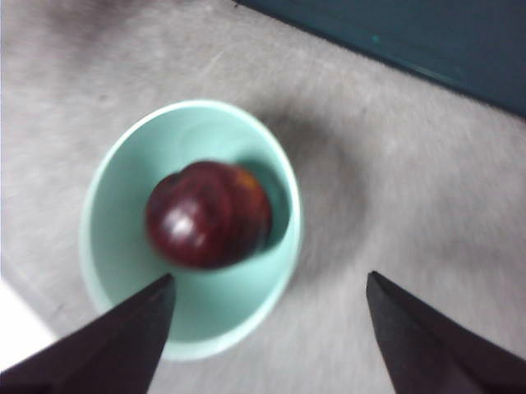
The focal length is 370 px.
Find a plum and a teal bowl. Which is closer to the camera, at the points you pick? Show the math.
Plum: pixel (209, 213), depth ≈ 16.7 cm
Teal bowl: pixel (222, 304), depth ≈ 19.5 cm
Compare the depths: 16.7 < 19.5
Answer: plum
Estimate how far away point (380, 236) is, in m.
0.198
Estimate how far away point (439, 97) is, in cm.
19.8
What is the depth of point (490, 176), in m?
0.185
